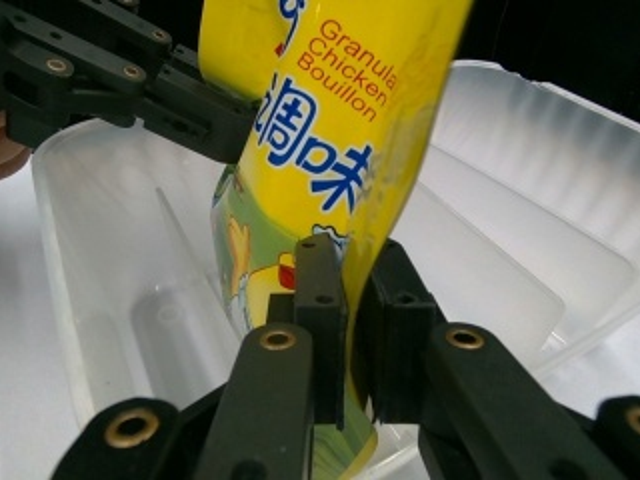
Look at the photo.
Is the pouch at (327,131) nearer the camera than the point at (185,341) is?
Yes.
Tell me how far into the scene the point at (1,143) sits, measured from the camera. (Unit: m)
0.162
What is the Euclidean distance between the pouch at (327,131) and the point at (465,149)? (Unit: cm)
20.5
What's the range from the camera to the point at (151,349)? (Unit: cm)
19.4
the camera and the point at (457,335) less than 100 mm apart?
Yes.
